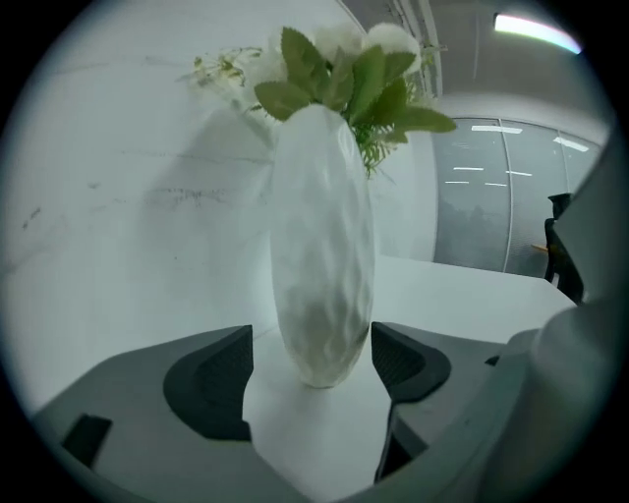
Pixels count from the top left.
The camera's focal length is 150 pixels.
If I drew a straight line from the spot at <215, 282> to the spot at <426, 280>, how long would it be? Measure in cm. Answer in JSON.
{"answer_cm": 45.2}
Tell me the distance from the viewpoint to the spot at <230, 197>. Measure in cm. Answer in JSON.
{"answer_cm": 13.6}
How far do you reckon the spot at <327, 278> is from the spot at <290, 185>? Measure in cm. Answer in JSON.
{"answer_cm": 4.6}
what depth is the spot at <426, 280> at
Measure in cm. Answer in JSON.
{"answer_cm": 34.1}
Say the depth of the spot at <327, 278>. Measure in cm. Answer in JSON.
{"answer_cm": 6.6}
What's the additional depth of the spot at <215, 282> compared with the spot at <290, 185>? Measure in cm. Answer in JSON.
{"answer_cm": 7.1}
